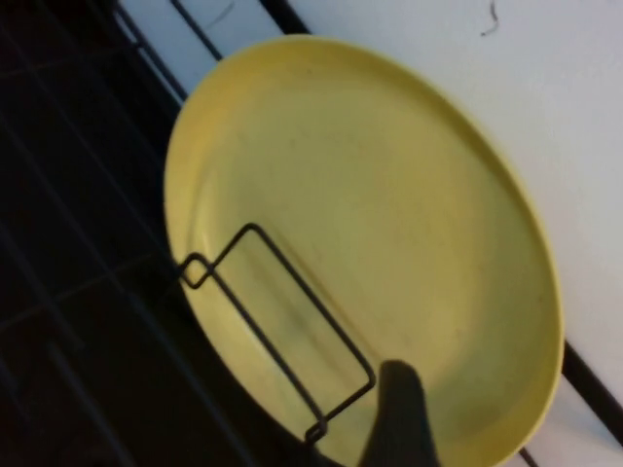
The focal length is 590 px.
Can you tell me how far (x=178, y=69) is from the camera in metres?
0.37

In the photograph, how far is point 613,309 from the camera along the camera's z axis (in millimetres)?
247

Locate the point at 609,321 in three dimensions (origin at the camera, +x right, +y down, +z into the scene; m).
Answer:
(0.129, 0.034, 0.250)

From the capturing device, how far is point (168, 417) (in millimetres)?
295

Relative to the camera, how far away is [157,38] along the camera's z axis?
376 millimetres

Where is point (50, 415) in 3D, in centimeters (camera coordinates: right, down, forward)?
(-11.7, 8.1, 27.4)

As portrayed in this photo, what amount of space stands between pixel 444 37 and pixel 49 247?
0.22 m

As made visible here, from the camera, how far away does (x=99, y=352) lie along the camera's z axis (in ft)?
0.98

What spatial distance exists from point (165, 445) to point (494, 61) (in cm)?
23.0

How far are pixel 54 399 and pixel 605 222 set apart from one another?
0.25m

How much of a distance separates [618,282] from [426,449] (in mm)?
193

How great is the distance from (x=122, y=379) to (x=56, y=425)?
0.04 meters

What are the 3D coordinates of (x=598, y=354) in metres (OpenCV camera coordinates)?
(0.128, 0.050, 0.259)

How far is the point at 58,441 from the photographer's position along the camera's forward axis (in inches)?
10.62

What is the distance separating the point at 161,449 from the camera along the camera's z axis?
28.6 centimetres

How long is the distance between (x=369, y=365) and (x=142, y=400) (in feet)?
0.37

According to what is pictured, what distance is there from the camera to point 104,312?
30.8cm

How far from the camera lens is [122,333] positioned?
1.007 feet
